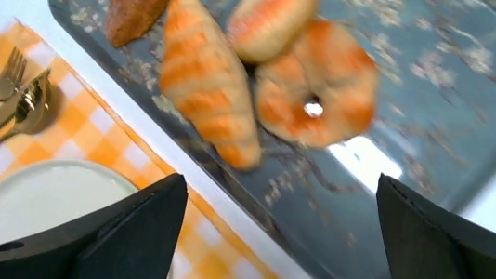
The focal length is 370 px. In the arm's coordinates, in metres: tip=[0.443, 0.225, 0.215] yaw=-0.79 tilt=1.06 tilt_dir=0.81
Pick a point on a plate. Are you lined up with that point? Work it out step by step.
Plate: pixel (47, 193)
Going straight down, the gripper lands at: (302, 195)
Error right in the picture ≈ -0.247 m
Error up in the picture ≈ 0.000 m
Picture right, in the arm's axes = (cos(yaw), sin(yaw)) = (cos(-0.79), sin(-0.79)) = (0.704, -0.710)
Picture up, in the arm's axes = (-sin(yaw), cos(yaw)) = (0.710, 0.704)
Move = error right × picture right + error up × picture up = -0.247 × (0.704, -0.710) + 0.000 × (0.710, 0.704) = (-0.174, 0.175) m
New position = tip + move = (0.443, 0.225) + (-0.174, 0.175) = (0.269, 0.400) m
Length of the move = √((-0.174)² + 0.175²) = 0.247 m
Lined up (within 0.02 m)? 0.247 ≥ 0.02, so no
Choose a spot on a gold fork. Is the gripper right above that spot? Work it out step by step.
Gold fork: pixel (10, 77)
Going straight down, the gripper lands at: (302, 195)
Error right in the picture ≈ -0.298 m
Error up in the picture ≈ 0.116 m
Picture right, in the arm's axes = (cos(yaw), sin(yaw)) = (cos(-0.79), sin(-0.79)) = (0.704, -0.710)
Picture up, in the arm's axes = (-sin(yaw), cos(yaw)) = (0.710, 0.704)
Move = error right × picture right + error up × picture up = -0.298 × (0.704, -0.710) + 0.116 × (0.710, 0.704) = (-0.127, 0.293) m
New position = tip + move = (0.443, 0.225) + (-0.127, 0.293) = (0.316, 0.518) m
Length of the move = √((-0.127)² + 0.293²) = 0.319 m
Lined up (within 0.02 m)? 0.319 ≥ 0.02, so no
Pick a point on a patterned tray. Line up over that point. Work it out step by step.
Patterned tray: pixel (475, 72)
Going straight down, the gripper lands at: (302, 195)
Error right in the picture ≈ 0.161 m
Error up in the picture ≈ 0.114 m
Picture right, in the arm's axes = (cos(yaw), sin(yaw)) = (cos(-0.79), sin(-0.79)) = (0.704, -0.710)
Picture up, in the arm's axes = (-sin(yaw), cos(yaw)) = (0.710, 0.704)
Move = error right × picture right + error up × picture up = 0.161 × (0.704, -0.710) + 0.114 × (0.710, 0.704) = (0.194, -0.034) m
New position = tip + move = (0.443, 0.225) + (0.194, -0.034) = (0.637, 0.191) m
Length of the move = √(0.194² + (-0.034)²) = 0.197 m
Lined up already (within 0.02 m)? 0.197 ≥ 0.02, so no
